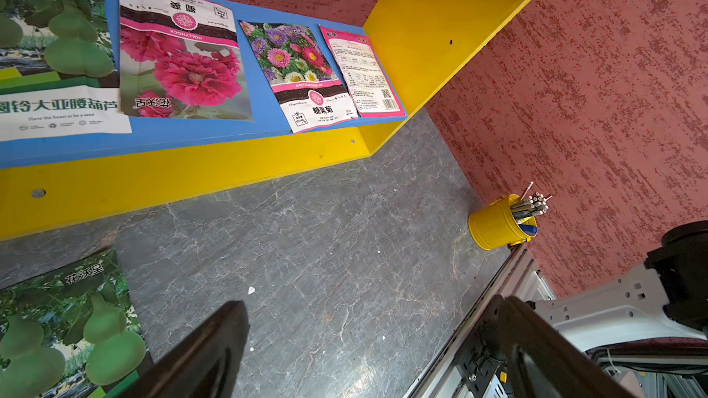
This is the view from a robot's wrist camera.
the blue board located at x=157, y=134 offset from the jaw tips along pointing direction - 165 mm.
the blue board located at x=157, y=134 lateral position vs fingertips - Left by 198 mm.
